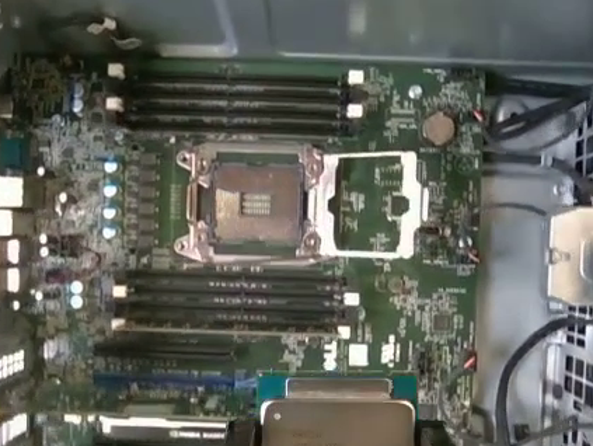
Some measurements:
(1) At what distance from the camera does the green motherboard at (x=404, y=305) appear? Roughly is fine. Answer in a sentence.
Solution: The z-distance from the camera to the green motherboard at (x=404, y=305) is 36 centimeters.
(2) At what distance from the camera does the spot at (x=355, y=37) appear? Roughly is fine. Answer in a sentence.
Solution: The z-distance from the camera to the spot at (x=355, y=37) is 33 centimeters.
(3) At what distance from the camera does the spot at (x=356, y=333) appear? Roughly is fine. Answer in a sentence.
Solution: The z-distance from the camera to the spot at (x=356, y=333) is 36 centimeters.
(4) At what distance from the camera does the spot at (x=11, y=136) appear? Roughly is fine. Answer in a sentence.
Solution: The z-distance from the camera to the spot at (x=11, y=136) is 36 centimeters.
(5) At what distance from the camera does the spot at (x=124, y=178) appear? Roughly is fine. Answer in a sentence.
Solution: The z-distance from the camera to the spot at (x=124, y=178) is 36 centimeters.
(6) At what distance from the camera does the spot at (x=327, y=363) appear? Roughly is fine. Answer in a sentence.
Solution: The z-distance from the camera to the spot at (x=327, y=363) is 35 centimeters.
